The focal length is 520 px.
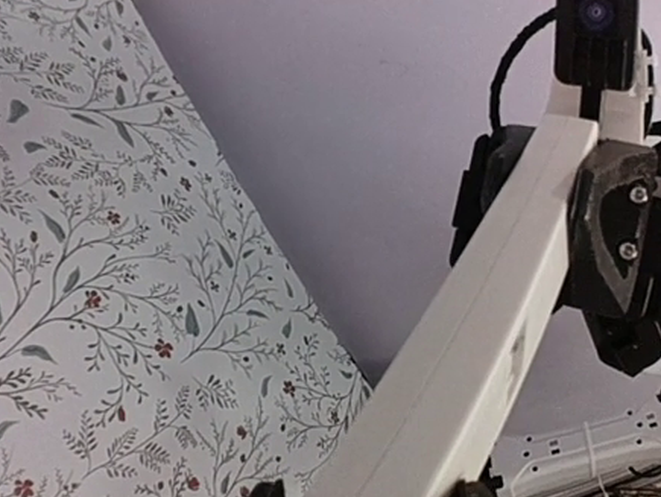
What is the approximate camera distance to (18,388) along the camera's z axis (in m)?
0.30

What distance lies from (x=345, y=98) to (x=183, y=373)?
397mm

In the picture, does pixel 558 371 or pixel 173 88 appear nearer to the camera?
pixel 173 88

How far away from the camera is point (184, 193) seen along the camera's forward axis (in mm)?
552

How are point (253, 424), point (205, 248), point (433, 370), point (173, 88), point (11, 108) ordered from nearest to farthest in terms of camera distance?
1. point (433, 370)
2. point (11, 108)
3. point (253, 424)
4. point (205, 248)
5. point (173, 88)

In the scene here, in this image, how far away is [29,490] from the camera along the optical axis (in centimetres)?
26.5

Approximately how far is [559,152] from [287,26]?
22.94 inches

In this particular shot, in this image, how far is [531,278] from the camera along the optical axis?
0.10 meters

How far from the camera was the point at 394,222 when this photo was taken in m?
0.67

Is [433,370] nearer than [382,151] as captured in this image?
Yes

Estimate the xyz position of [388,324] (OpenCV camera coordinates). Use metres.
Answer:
(0.079, 0.105, 0.708)

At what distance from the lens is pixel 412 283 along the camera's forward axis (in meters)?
0.68

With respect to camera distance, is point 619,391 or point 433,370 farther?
point 619,391

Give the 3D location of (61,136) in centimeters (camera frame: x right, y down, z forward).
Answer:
(-25.1, -10.2, 43.2)

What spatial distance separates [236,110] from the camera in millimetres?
696

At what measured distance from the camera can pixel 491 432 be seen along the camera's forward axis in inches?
3.95

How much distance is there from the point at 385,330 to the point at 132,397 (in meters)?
0.41

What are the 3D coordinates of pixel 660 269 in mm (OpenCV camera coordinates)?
(133, 9, 180)

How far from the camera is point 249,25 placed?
657 mm

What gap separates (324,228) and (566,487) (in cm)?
44.1

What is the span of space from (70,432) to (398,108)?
1.665 feet

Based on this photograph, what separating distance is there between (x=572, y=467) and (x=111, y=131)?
1.876 feet

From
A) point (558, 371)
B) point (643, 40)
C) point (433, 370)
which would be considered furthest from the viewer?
point (558, 371)
